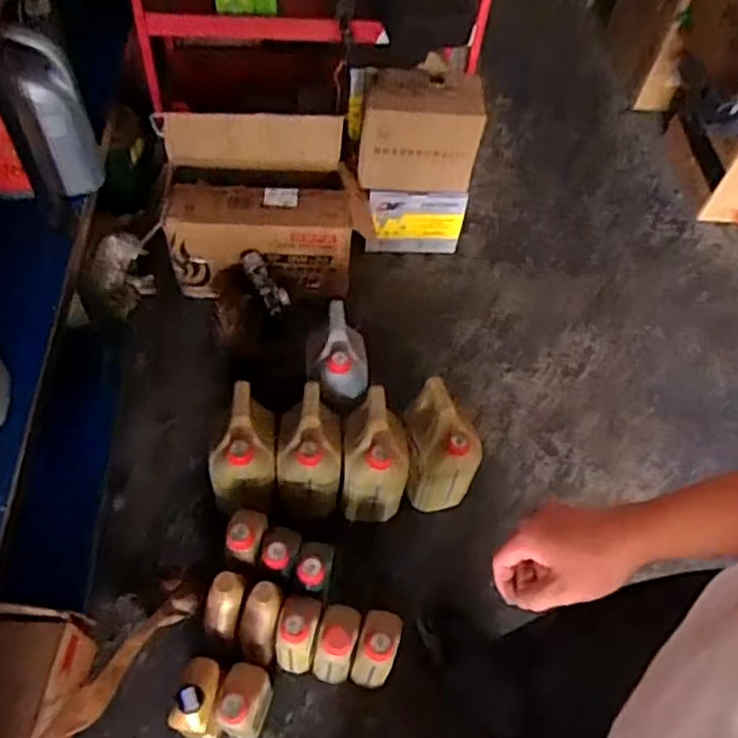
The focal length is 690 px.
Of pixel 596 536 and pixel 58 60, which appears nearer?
pixel 596 536

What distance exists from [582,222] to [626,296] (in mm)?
306

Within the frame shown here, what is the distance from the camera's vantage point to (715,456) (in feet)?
5.351

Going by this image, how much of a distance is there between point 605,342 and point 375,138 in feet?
2.608

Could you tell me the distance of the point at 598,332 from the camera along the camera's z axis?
184.2cm

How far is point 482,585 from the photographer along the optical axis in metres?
1.522

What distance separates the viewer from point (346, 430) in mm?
1356

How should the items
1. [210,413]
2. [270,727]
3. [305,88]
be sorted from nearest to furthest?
[270,727] → [210,413] → [305,88]

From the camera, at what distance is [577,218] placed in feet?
6.865

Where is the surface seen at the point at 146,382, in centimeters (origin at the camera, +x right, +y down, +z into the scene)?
(-51.5, 3.1, 159.6)

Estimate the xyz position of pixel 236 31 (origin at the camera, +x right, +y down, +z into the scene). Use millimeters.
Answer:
(-317, -810, 1654)

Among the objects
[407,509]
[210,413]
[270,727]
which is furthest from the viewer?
[210,413]

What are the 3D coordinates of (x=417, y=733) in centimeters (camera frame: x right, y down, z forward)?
(8.9, 66.9, 126.5)

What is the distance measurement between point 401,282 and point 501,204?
0.454 m

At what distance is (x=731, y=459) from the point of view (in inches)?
64.79

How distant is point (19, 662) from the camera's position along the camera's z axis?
106.2 cm

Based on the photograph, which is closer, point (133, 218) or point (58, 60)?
point (58, 60)

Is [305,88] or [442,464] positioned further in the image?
[305,88]

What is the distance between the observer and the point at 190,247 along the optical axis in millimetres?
1643

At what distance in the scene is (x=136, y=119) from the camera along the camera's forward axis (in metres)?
1.715

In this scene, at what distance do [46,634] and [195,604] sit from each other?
32.0cm

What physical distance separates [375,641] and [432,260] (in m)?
1.111

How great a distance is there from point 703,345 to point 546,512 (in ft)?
4.867
